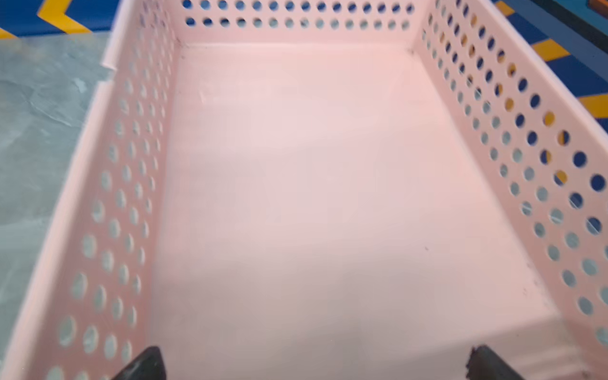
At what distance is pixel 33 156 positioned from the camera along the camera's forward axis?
0.853 feet

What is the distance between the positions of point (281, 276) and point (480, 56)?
20.6cm

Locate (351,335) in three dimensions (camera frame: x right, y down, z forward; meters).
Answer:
(0.027, 0.075, 0.180)

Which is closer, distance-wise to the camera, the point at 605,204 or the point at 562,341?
the point at 605,204

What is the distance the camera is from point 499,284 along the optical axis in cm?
19.5

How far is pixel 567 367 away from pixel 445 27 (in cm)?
24.3

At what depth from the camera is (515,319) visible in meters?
0.186

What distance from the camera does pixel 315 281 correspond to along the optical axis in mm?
194

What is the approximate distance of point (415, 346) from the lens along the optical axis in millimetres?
177

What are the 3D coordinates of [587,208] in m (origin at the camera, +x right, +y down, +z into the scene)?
(0.150, 0.009, 0.163)

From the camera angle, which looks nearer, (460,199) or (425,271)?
(425,271)

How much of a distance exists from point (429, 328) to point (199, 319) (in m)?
0.129

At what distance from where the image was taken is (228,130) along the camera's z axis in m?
0.252

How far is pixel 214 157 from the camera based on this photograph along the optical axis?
23.7 centimetres

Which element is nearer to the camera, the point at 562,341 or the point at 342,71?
the point at 562,341

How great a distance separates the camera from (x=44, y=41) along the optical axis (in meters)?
0.360

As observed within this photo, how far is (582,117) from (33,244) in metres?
0.330

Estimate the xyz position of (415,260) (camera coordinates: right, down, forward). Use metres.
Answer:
(0.070, 0.041, 0.201)

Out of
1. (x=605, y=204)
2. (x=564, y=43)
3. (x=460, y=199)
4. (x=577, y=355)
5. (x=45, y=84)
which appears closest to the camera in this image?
(x=605, y=204)

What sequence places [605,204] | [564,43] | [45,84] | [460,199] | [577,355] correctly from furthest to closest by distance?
1. [45,84]
2. [564,43]
3. [460,199]
4. [577,355]
5. [605,204]

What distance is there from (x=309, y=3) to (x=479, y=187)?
20.6 cm

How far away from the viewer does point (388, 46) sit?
0.320 meters

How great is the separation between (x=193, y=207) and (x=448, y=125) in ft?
0.692
